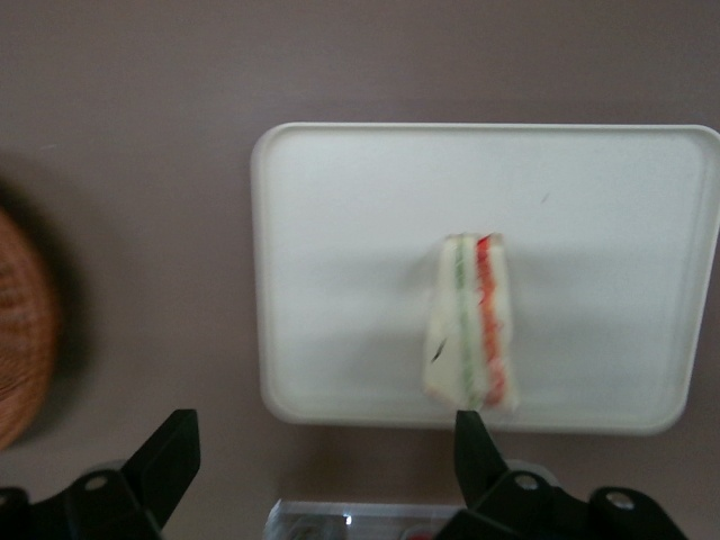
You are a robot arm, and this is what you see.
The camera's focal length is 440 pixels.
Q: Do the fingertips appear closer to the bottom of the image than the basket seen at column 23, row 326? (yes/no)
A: Yes
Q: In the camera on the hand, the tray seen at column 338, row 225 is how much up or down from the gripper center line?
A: 6.0cm up
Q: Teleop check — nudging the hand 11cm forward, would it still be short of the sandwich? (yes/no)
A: Yes
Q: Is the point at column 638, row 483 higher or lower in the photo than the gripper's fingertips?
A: Lower
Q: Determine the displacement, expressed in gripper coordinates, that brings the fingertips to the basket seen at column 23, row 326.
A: 26.9cm to the left, then 2.2cm down, then 19.7cm forward
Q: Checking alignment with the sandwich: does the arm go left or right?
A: Right
